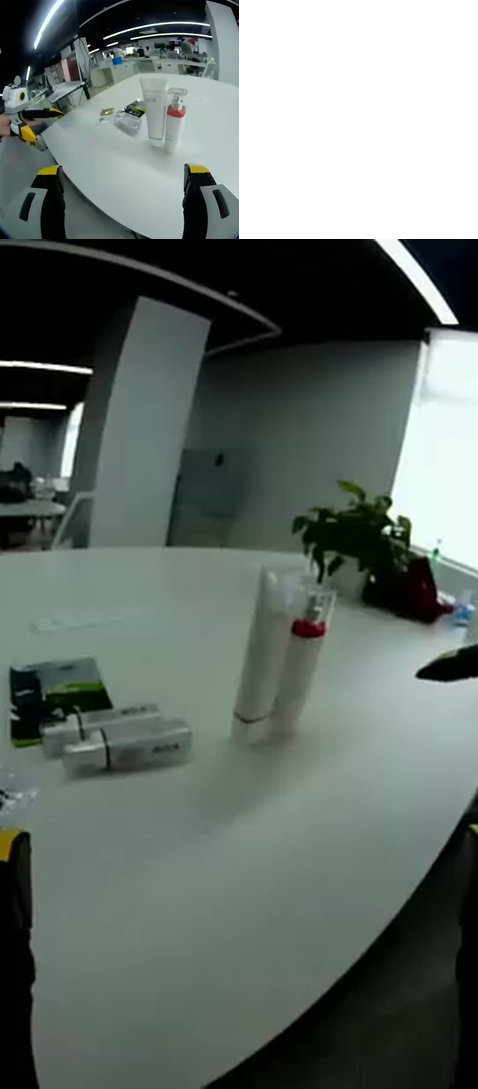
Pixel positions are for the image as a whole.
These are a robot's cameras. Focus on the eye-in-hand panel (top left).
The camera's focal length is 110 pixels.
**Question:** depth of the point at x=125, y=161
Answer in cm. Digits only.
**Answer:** 26.8

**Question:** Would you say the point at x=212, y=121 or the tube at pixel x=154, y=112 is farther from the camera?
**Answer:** point at x=212, y=121

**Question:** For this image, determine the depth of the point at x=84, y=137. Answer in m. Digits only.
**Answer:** 0.393

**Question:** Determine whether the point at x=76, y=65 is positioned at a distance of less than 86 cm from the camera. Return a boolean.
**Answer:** true

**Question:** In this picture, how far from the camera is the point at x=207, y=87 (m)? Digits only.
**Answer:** 0.541

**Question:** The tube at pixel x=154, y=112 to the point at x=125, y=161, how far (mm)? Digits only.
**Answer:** 150

